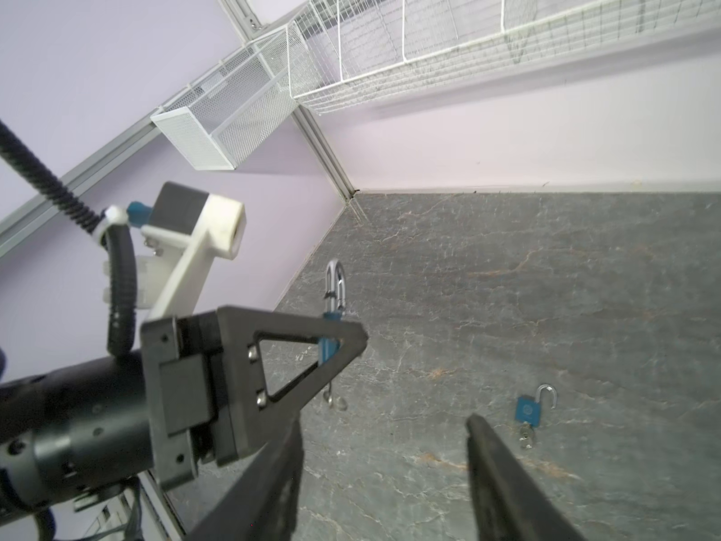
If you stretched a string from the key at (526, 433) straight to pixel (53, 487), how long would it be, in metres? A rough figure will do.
0.39 metres
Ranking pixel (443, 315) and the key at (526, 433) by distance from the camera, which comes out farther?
pixel (443, 315)
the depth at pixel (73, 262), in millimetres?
510 millimetres
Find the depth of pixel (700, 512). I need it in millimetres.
246 millimetres
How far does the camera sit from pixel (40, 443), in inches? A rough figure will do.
5 inches
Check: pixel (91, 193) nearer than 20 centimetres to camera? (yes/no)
no
